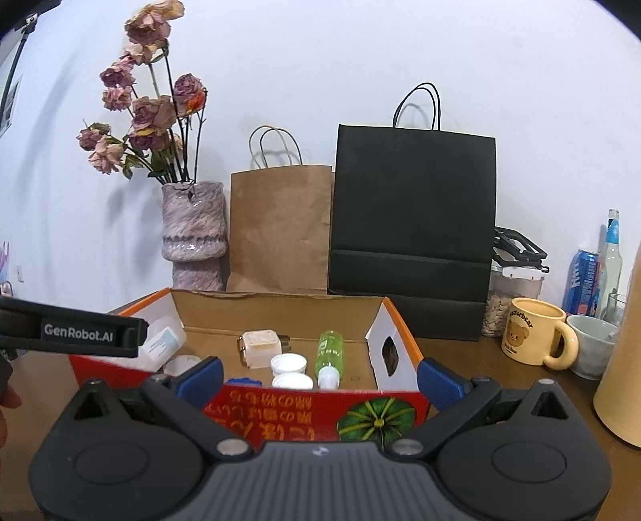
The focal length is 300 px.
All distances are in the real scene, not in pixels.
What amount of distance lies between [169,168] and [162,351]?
38.7 centimetres

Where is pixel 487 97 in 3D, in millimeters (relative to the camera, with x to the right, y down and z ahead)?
(326, -378, 428)

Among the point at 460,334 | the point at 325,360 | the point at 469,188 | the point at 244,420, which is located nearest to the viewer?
the point at 244,420

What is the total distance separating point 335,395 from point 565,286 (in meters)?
0.60

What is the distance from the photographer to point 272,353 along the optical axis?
348 millimetres

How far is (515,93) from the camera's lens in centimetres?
40.8

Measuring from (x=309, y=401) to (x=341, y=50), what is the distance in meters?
0.62

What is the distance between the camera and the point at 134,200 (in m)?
0.65

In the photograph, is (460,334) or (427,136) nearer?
(427,136)

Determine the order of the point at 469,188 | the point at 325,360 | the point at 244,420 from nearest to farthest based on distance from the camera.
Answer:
the point at 244,420 < the point at 325,360 < the point at 469,188

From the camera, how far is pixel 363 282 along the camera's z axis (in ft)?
1.51

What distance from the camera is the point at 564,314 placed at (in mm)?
336

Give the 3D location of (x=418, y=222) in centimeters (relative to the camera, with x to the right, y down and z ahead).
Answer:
(14.4, -10.2, 42.3)

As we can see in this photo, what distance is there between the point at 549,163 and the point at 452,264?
343mm

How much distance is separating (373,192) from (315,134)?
7.95 inches

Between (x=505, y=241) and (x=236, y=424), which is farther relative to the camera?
(x=505, y=241)

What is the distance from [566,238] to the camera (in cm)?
46.2

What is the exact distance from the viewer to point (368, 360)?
37.7 centimetres

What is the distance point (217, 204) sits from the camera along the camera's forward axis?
20.70 inches

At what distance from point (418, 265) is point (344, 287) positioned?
120 millimetres

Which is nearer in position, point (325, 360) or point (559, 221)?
point (325, 360)

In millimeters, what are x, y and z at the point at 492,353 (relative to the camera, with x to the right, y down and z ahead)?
(261, 97, 394)

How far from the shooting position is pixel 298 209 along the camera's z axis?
0.50m
